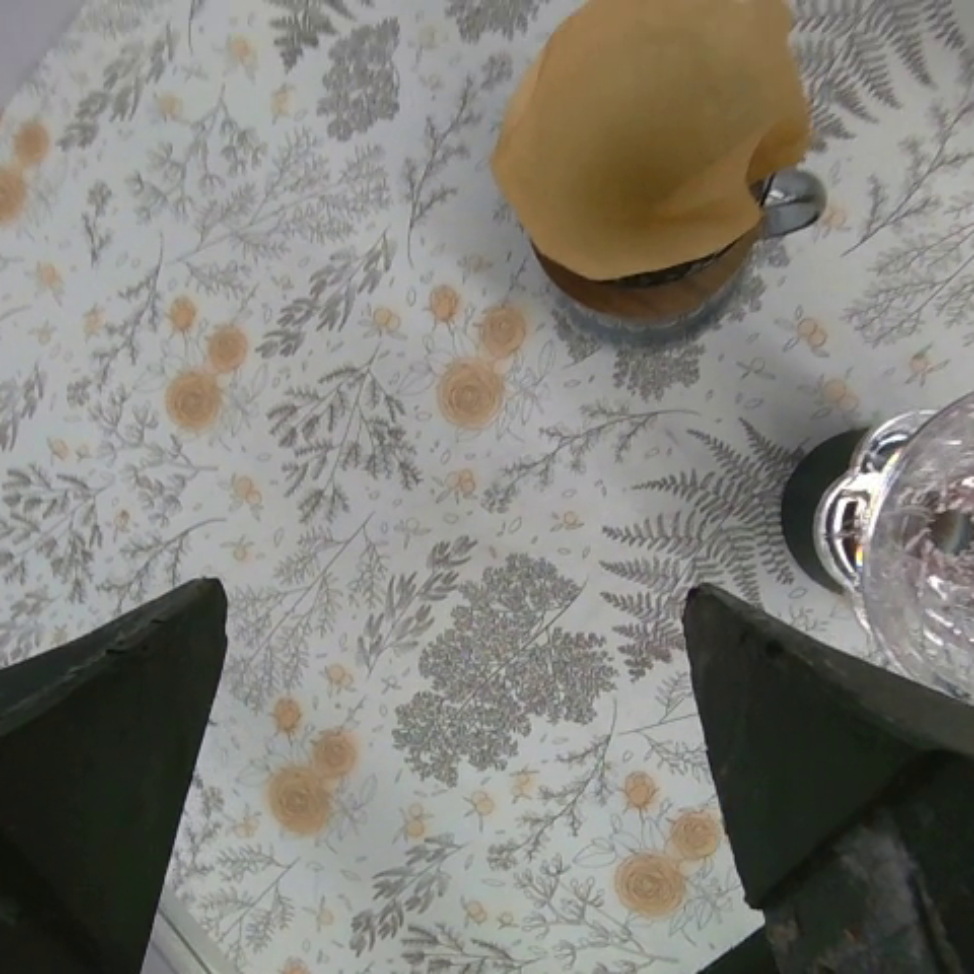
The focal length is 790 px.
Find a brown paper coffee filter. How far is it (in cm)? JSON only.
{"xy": [656, 106], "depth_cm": 29.5}
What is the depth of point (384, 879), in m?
0.495
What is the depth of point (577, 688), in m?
0.460
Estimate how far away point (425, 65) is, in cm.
46.2
